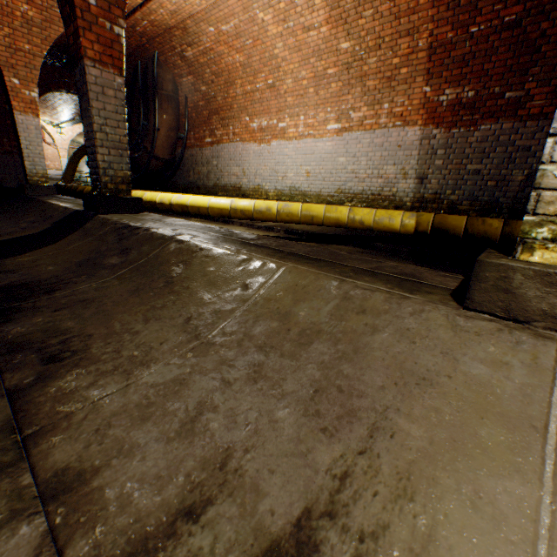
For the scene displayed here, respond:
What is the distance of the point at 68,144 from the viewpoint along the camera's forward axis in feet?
73.5

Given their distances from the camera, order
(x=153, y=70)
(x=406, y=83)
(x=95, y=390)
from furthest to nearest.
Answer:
(x=153, y=70) → (x=406, y=83) → (x=95, y=390)

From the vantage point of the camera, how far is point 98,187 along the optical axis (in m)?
4.00

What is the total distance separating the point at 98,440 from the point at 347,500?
30.1 inches

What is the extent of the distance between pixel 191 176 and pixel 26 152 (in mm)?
4970

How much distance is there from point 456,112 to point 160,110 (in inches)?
339

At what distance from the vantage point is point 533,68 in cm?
436

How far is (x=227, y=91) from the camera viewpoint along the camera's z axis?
27.5ft

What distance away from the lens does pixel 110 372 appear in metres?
1.19

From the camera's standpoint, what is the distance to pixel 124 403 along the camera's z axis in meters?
1.02

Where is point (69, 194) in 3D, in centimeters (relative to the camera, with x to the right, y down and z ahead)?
(-659, -264, 877)

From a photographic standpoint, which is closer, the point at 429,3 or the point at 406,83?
the point at 429,3

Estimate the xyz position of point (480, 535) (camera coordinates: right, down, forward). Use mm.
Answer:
(466, 592, 642)

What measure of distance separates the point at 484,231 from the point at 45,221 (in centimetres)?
665

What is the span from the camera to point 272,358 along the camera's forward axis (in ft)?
3.95

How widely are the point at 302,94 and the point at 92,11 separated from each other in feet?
15.7

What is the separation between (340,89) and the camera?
633 centimetres

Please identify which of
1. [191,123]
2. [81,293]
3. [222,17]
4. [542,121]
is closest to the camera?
[81,293]

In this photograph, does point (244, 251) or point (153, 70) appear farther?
point (153, 70)

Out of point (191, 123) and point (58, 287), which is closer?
point (58, 287)

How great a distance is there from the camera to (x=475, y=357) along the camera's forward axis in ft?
3.29

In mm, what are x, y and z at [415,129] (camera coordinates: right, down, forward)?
(2759, -3004, 5605)

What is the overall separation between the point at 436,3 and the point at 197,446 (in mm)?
6940
